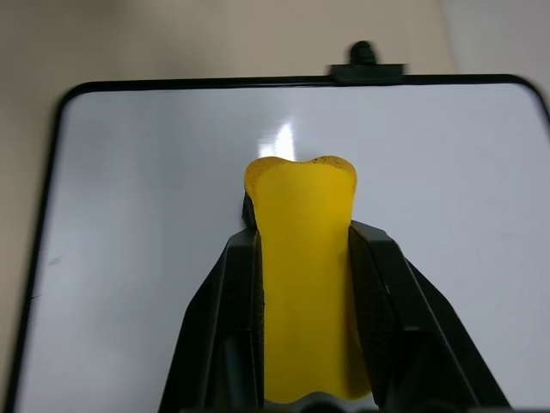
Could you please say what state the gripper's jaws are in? Closed around an object
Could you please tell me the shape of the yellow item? Long, with a flared, wavy end
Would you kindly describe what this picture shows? A black gripper holds a long yellow object in front of a white board with a black rim and a black clip-like piece on its edge.
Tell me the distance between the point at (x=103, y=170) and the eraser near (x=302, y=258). ~7.8 centimeters
